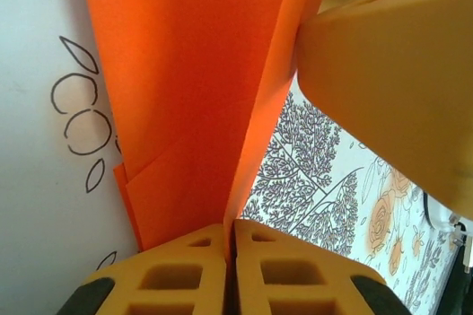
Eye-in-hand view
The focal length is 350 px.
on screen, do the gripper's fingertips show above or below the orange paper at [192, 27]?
The gripper's fingertips appear below the orange paper at [192, 27] in the photo.
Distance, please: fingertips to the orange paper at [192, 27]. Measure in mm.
That's about 55 mm.
